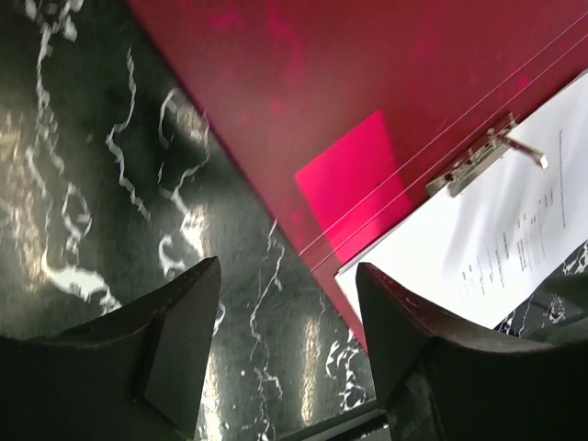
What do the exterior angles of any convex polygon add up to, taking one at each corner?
360 degrees
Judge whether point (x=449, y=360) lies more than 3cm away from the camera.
yes
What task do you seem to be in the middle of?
Handling a folder of papers
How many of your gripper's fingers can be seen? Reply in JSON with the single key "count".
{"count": 2}
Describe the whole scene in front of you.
A dark red folder lies open on a dark green, marble-patterned surface with white veins. White paper sits along one side of it near a metal clip, and a bright pinkish-red patch stands out on the cover. My two black gripper fingers reach in from the bottom of the view.
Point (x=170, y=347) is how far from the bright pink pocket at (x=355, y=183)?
18.0cm
